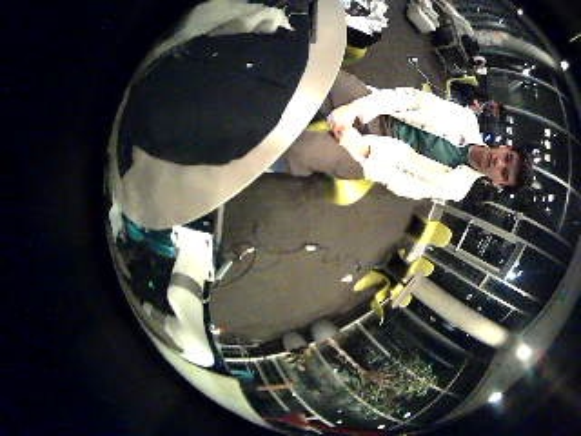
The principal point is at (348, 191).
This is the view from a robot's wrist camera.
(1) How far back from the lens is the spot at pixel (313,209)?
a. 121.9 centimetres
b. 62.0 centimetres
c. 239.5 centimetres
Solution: a
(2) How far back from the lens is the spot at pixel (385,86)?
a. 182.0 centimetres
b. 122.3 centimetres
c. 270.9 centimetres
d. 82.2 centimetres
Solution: b
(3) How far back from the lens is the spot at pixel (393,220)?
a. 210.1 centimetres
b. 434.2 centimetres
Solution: a
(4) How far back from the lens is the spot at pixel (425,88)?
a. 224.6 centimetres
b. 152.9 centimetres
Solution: b
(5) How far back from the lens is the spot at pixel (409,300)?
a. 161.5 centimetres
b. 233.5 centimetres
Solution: b
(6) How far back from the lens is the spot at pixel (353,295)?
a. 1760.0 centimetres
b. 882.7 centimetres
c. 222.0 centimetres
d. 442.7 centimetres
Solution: c
